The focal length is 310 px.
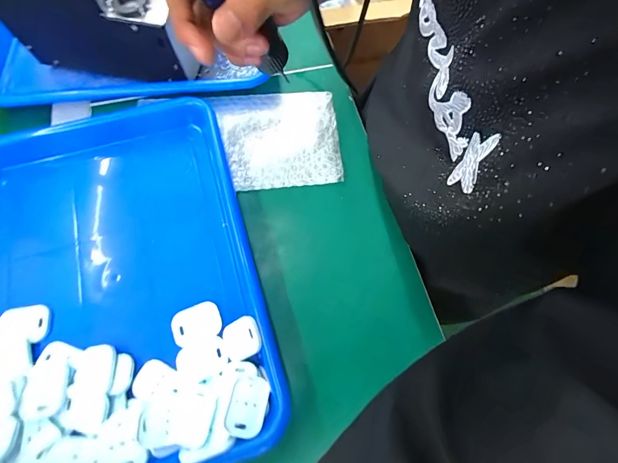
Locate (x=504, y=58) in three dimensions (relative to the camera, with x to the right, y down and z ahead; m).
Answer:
(0.084, -0.074, 0.134)

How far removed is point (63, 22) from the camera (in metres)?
0.39

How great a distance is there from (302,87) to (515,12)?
27.4 centimetres

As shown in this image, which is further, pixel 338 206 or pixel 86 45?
pixel 86 45

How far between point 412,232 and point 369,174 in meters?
0.08

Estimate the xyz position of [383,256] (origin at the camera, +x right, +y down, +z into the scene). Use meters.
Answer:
(0.073, 0.024, 0.303)

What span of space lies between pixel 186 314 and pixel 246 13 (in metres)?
0.23

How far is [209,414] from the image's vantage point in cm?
23.4

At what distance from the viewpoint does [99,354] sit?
9.76 inches

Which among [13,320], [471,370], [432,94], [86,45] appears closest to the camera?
[471,370]

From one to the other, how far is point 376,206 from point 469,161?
15.2cm

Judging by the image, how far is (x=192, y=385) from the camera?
0.807 feet

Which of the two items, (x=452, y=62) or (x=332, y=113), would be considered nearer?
(x=452, y=62)

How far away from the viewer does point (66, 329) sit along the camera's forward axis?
0.874 ft

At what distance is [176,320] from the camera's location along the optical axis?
0.27 m

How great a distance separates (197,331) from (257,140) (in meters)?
0.20

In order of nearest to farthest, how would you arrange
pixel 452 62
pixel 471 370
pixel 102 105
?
1. pixel 471 370
2. pixel 452 62
3. pixel 102 105

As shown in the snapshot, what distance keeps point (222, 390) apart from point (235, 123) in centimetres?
25.6

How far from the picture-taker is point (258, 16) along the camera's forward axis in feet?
0.65

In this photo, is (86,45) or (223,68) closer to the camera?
(223,68)

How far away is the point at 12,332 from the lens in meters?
0.25

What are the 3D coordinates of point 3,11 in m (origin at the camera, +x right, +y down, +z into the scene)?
(-0.311, -0.224, 0.316)

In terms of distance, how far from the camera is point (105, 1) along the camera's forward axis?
0.907 ft
